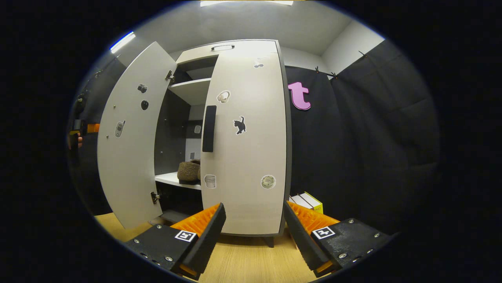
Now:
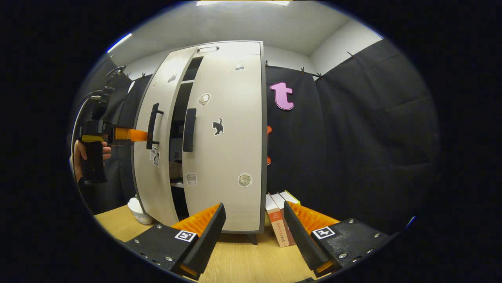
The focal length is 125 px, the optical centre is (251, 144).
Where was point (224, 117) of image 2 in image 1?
[246, 115]
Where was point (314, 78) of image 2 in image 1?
[329, 77]
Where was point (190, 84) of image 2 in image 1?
[207, 82]
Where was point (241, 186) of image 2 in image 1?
[264, 188]
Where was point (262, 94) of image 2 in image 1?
[285, 92]
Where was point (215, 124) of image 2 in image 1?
[236, 122]
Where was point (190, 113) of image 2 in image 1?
[209, 111]
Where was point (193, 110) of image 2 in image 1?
[213, 107]
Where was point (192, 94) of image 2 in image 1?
[210, 92]
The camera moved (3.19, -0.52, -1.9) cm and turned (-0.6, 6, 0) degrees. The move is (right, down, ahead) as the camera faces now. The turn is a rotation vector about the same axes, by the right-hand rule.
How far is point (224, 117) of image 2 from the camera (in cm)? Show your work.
Same point in image 1: (246, 115)
Lens distortion: too large to triangulate
Estimated depth ≈ 38.5 cm
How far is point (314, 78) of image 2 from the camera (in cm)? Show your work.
Same point in image 1: (329, 77)
Lens distortion: too large to triangulate
Estimated depth ≈ 97.9 cm
